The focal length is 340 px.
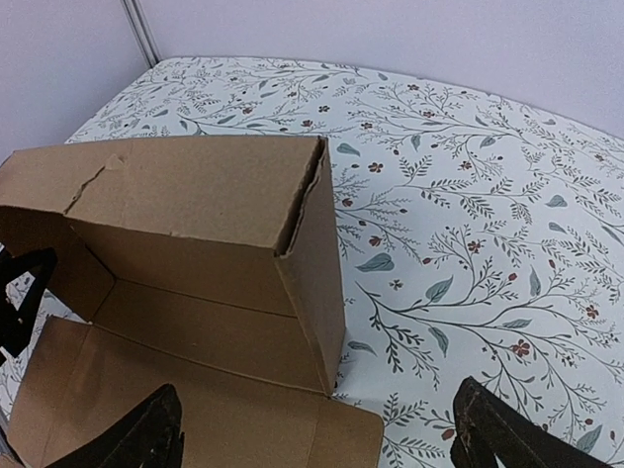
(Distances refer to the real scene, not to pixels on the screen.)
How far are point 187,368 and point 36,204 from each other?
0.612ft

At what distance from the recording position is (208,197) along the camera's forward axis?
0.117m

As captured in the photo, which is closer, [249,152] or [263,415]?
[249,152]

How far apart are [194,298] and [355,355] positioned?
157 mm

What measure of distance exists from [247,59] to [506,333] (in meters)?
0.630

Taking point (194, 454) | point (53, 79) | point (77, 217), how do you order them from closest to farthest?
point (77, 217), point (194, 454), point (53, 79)

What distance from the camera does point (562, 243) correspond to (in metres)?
0.281

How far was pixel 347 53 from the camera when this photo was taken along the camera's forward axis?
0.517 metres

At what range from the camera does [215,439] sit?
8.82 inches

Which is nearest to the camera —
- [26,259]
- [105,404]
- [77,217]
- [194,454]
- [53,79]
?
[77,217]

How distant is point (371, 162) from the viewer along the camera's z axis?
0.379 metres

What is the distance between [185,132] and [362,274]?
0.354 m

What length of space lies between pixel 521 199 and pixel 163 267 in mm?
364

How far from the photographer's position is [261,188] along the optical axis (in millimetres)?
116

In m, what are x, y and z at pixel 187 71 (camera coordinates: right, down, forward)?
(-0.261, -0.339, 0.618)

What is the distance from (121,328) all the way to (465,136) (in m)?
0.454

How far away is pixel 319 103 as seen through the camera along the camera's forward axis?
46.5 cm

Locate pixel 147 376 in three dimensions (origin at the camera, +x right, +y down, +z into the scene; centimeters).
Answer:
(-14.7, 12.8, 26.0)

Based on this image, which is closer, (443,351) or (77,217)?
(77,217)

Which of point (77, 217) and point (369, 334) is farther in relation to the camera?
point (369, 334)

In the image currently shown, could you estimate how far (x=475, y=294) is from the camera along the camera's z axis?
26.9cm

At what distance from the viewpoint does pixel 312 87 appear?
1.627ft

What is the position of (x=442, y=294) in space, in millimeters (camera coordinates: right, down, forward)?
(113, 52, 274)
